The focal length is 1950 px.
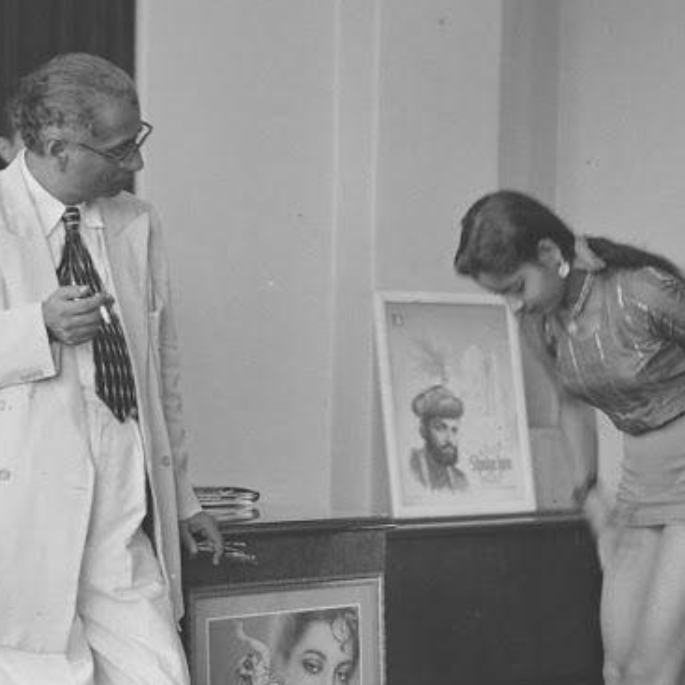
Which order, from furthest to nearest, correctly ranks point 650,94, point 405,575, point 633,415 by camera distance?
point 650,94, point 405,575, point 633,415

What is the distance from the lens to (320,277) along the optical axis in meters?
7.50

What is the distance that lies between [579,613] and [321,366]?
54.8 inches

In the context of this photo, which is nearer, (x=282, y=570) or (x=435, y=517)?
(x=282, y=570)

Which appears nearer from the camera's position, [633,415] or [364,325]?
[633,415]

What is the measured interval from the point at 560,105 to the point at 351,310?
1.48 meters

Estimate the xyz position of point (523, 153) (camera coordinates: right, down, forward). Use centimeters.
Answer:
(75, -78, 811)

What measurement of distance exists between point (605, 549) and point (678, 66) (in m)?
3.81

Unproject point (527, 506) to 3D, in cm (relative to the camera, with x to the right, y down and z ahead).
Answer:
(67, 60, 706)

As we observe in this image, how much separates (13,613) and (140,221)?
2.79 ft

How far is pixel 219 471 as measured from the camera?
7263 millimetres

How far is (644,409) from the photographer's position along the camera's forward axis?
4230 mm

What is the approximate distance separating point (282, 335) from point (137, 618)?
12.3 feet

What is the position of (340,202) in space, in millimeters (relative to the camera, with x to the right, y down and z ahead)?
(-7, -533, 7493)

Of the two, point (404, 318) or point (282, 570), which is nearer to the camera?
point (282, 570)

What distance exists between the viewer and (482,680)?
22.0ft

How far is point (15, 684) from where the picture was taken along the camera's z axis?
3610mm

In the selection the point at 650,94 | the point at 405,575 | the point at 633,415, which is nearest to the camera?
the point at 633,415

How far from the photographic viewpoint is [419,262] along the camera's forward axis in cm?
743

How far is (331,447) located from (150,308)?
3.63 metres

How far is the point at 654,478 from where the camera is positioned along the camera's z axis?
4.22 meters

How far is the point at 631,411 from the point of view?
4.25 m

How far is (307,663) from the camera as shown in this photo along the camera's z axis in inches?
174
